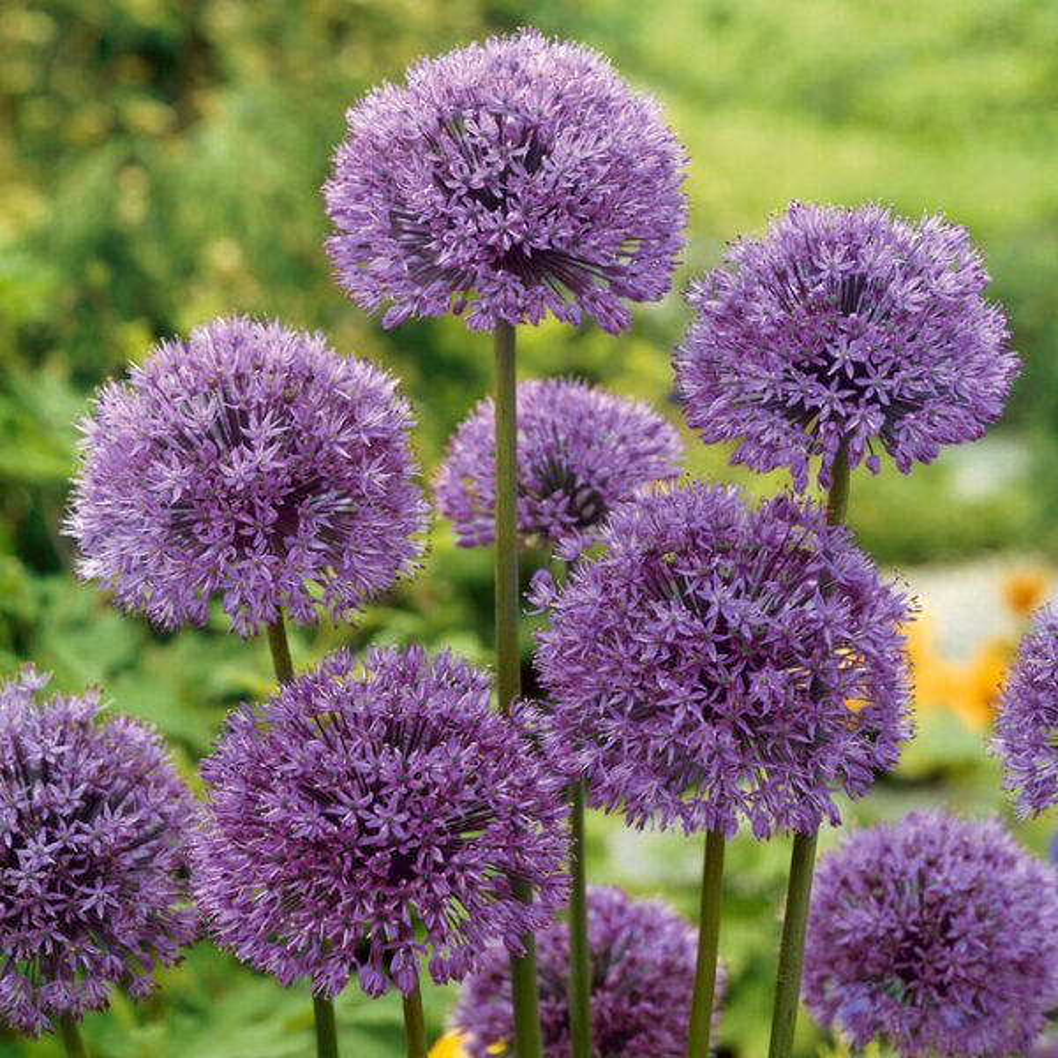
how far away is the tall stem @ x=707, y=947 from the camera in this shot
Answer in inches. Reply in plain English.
The range from the camera to the tall stem @ x=707, y=947 is 30.4in.
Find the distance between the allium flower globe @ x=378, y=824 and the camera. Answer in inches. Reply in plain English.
The camera depth at the allium flower globe @ x=378, y=824 is 29.0in.
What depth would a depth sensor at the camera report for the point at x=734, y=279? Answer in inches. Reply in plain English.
Seen from the camera, the point at x=734, y=279 lies at a depth of 30.7in.
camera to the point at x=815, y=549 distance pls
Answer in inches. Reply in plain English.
The point at x=815, y=549 lies at roughly 29.9in from the camera.
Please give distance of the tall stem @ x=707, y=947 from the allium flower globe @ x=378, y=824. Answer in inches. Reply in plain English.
The segment joining the tall stem @ x=707, y=947 and the allium flower globe @ x=378, y=824 has a length of 4.4in.
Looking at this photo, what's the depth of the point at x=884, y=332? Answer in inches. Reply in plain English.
The distance from the camera to the point at x=884, y=332 is 29.9in.
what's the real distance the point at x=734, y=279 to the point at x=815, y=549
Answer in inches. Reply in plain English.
Going straight from the point at x=734, y=279 to the point at x=815, y=549 covers 3.5in.
